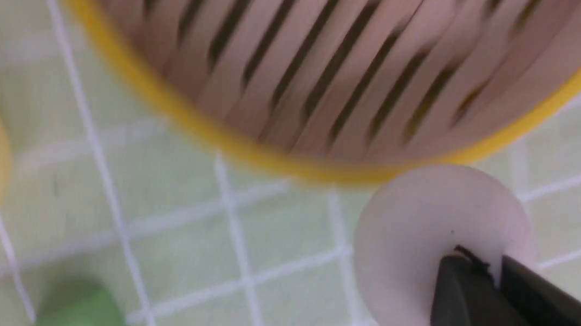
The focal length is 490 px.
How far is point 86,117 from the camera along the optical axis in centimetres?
20.6

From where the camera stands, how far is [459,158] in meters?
0.174

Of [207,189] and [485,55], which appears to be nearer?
[485,55]

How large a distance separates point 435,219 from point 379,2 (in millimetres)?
113

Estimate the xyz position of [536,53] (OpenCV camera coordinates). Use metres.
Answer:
(0.094, -0.042, 0.190)

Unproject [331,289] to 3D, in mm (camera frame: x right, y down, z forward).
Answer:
(20, 63, 241)

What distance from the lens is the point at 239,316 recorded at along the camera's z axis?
0.235m

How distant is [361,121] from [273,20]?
2.07 inches

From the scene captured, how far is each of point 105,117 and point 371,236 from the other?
138mm

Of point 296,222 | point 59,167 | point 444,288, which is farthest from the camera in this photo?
point 296,222

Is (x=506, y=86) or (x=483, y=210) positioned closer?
(x=483, y=210)

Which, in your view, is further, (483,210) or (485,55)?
(485,55)

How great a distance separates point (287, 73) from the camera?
0.190 meters

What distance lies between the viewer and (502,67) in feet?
0.641

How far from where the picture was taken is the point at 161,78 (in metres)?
0.177

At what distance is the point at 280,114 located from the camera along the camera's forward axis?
191mm

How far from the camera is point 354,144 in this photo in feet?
0.641

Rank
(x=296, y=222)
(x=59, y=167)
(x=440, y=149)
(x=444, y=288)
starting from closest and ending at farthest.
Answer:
(x=444, y=288)
(x=440, y=149)
(x=59, y=167)
(x=296, y=222)

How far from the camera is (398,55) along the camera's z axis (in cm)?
19.7

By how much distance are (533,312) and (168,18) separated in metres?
0.145

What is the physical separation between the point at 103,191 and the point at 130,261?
1.35 inches

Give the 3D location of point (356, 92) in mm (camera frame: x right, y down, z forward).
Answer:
(26, -28, 198)

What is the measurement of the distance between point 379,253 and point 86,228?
15.0 centimetres
